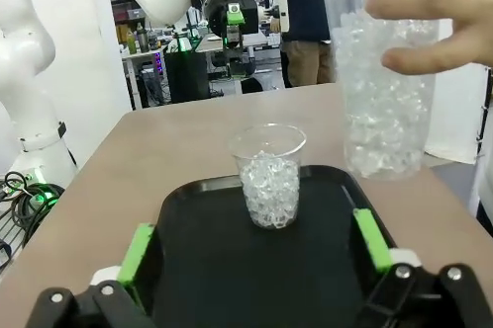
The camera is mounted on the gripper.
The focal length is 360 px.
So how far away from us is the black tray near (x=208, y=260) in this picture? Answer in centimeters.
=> Depth: 36.2 cm.
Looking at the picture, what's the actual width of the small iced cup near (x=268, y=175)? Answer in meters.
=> The small iced cup near (x=268, y=175): about 0.067 m.
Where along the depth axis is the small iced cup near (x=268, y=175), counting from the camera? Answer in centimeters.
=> Approximately 37.9 cm.
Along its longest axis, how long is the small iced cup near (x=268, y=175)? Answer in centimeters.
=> 12.2 cm end to end.
